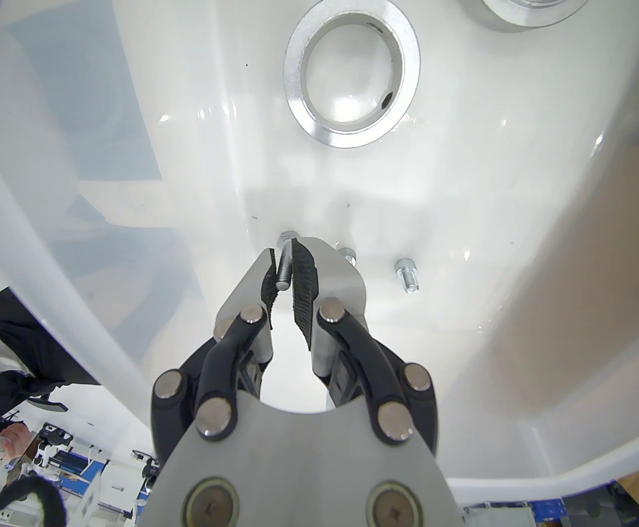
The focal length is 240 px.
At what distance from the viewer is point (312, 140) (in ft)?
0.363

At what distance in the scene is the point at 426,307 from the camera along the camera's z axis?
16.7 cm

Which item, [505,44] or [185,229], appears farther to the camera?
[185,229]

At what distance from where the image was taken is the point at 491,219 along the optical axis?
0.123 metres

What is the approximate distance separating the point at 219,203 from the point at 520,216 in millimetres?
164

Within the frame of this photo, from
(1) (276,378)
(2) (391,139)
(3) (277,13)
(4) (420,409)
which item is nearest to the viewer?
(4) (420,409)

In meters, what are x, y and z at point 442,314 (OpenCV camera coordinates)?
(0.096, 0.043, 0.169)

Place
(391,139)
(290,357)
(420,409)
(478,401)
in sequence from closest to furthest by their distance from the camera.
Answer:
(420,409)
(391,139)
(478,401)
(290,357)

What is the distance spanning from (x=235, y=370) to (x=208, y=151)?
10.4 centimetres

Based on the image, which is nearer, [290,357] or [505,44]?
[505,44]

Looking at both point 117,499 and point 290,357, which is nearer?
point 290,357

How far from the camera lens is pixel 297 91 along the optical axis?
90mm

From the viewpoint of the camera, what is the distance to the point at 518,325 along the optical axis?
14.3 centimetres

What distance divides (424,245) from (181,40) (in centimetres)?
15.2

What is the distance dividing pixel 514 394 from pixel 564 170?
131mm

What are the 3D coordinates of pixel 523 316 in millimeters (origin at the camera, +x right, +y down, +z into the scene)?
(133, 38, 140)

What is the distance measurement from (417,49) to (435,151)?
4.3cm

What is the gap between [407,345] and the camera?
0.194 metres

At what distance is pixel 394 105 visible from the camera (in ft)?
0.294

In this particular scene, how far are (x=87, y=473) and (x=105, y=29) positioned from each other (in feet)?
19.748

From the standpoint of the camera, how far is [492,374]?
0.510 feet

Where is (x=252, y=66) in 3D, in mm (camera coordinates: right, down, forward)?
(-23, -77, 96)

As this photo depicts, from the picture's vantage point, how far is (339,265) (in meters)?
0.107
